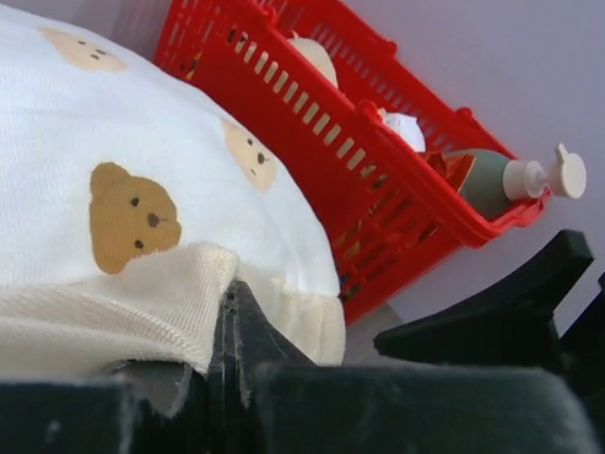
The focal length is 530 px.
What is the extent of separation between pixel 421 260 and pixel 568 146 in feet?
1.026

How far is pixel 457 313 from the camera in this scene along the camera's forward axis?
304 millimetres

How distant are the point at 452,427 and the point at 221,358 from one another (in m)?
0.059

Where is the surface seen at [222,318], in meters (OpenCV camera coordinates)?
(-0.017, 0.019, 0.109)

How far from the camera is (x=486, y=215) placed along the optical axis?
65.2cm

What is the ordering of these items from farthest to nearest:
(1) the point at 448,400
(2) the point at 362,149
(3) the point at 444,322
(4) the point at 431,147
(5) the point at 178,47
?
(4) the point at 431,147
(5) the point at 178,47
(2) the point at 362,149
(3) the point at 444,322
(1) the point at 448,400

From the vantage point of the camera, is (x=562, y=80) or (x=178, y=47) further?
(x=562, y=80)

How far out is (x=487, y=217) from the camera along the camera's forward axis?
65.2 centimetres

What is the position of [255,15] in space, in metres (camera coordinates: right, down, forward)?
(-0.047, -0.209, 0.519)

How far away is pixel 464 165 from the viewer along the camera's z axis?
1.666ft

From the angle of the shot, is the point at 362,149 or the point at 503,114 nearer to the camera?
the point at 362,149

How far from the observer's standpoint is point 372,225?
51.1cm

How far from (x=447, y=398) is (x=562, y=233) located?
0.900ft

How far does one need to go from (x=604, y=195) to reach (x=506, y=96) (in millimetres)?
166

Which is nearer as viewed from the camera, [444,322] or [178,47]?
[444,322]

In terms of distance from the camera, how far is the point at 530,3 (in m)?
0.684

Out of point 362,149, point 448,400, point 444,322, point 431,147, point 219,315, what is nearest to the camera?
point 448,400

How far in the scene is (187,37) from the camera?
0.594 meters

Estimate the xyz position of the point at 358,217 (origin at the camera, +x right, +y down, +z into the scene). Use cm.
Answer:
(5.1, -0.9, 51.7)

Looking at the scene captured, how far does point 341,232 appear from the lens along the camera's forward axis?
20.97 inches

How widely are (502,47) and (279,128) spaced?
0.343 meters

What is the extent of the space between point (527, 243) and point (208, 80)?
1.480 feet

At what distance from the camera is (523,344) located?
0.303m
